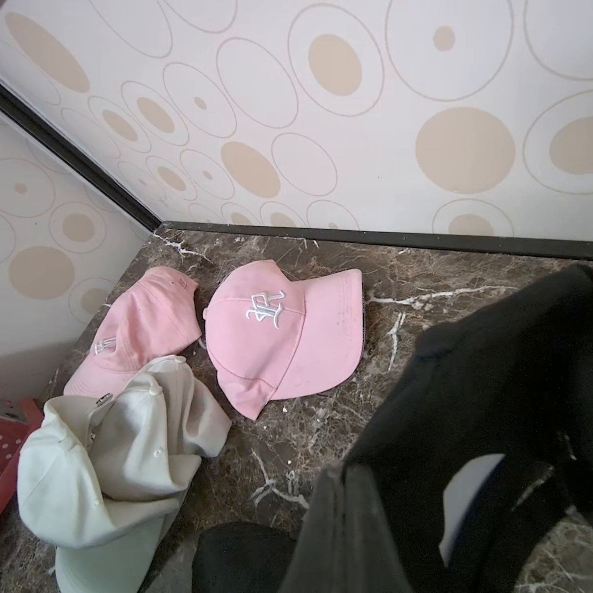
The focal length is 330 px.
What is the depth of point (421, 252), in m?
0.439
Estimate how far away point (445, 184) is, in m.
0.405
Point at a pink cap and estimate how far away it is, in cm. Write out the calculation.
Pixel: (282, 328)
Endpoints: (207, 341), (362, 336)
Span in the image = sqrt((362 - 207)^2 + (341 - 336)^2) = 155 px
Real span ≈ 18.6 cm
Depth = focal length * real span / span in the image = 330 * 18.6 / 155 = 39.6 cm
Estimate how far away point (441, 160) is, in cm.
37.9
